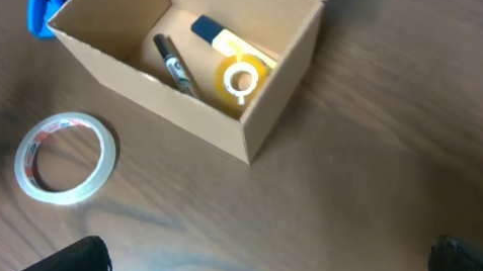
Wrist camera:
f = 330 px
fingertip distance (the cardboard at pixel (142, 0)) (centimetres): 34.4
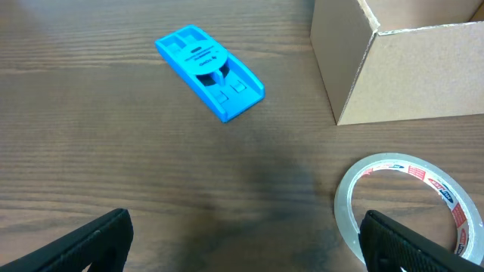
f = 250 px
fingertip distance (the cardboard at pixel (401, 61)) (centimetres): 15.4
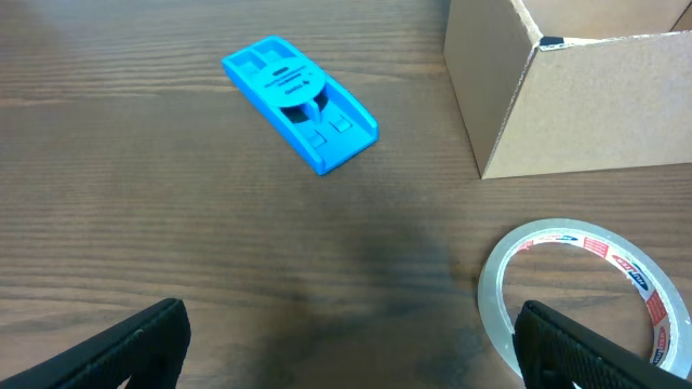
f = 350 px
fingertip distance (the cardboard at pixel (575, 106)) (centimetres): 16.1
